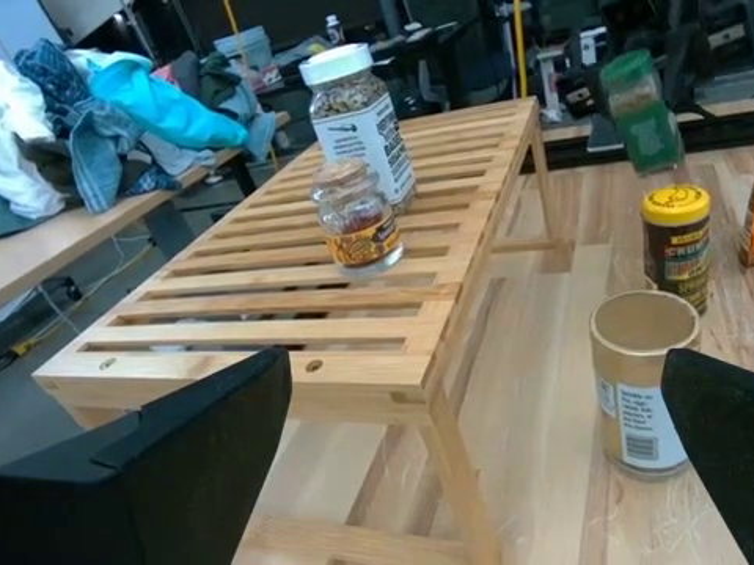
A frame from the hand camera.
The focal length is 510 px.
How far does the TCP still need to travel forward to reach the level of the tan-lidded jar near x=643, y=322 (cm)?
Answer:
about 19.4 cm
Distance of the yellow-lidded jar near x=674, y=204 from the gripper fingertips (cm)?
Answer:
about 35.0 cm
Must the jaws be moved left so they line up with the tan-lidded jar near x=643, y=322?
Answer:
no
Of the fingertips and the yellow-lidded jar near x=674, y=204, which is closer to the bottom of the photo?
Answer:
the fingertips
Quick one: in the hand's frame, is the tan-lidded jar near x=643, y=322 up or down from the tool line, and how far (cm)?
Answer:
down 7.3 cm
